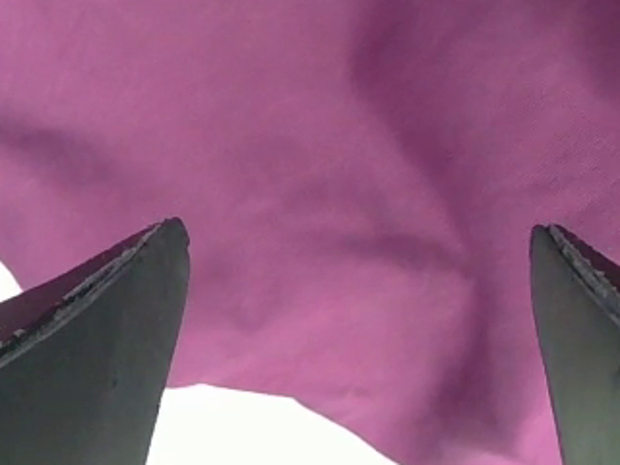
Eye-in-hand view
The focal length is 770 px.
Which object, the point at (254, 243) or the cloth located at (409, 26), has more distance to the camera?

The point at (254, 243).

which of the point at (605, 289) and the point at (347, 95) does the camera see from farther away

The point at (347, 95).

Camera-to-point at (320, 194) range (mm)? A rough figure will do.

241 mm.

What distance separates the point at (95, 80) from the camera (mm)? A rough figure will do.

224 mm.

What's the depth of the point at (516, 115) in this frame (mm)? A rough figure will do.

189 mm.

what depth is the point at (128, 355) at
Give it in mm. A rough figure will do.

122 mm.

